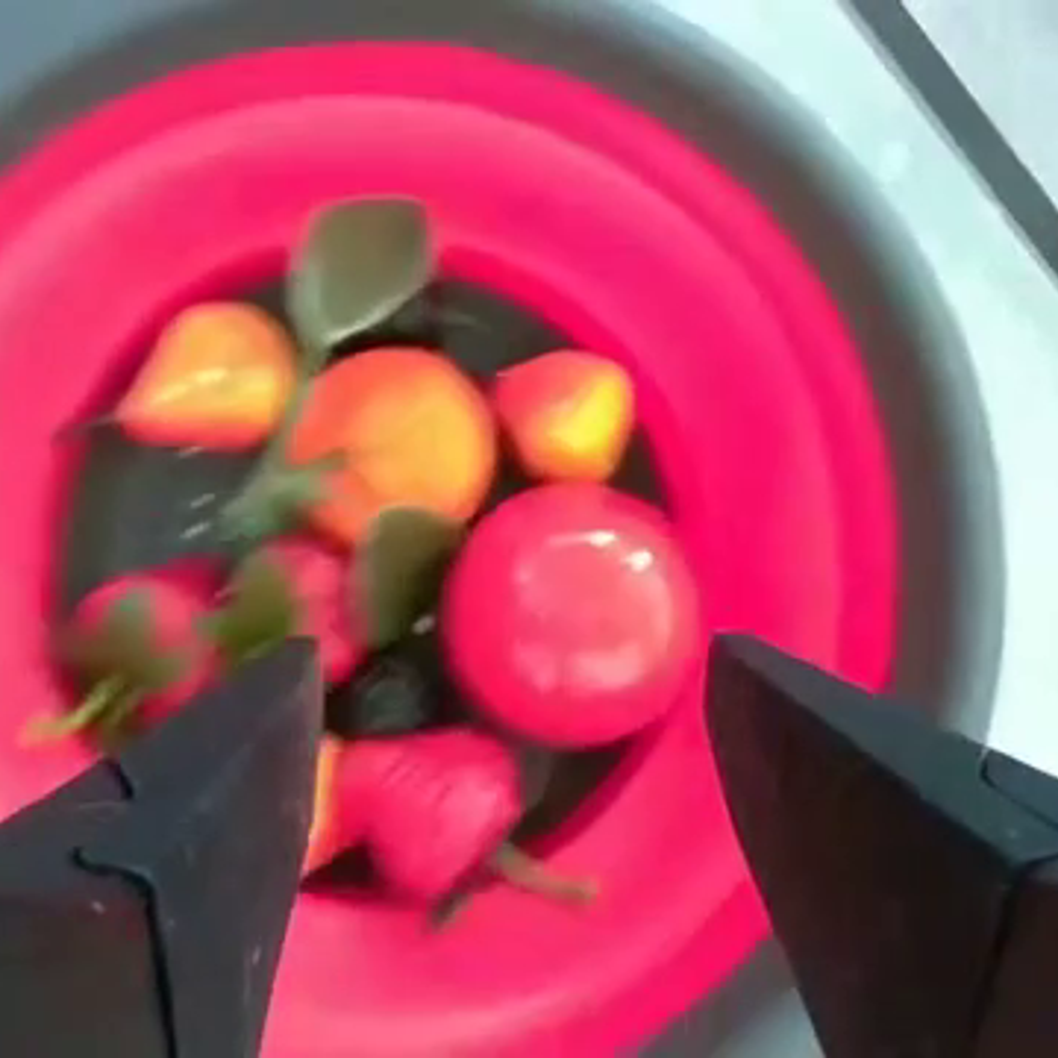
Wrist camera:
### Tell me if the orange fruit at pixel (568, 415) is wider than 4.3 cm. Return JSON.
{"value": false}

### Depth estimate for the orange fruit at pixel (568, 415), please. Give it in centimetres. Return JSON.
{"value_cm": 20.6}

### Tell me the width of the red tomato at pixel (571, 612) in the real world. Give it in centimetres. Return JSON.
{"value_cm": 5.1}

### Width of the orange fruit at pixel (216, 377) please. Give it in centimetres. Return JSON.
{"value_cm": 2.9}

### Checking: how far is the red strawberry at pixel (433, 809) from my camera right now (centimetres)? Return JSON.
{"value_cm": 18.3}

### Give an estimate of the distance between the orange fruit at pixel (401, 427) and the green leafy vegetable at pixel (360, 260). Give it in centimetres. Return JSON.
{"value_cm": 3.3}

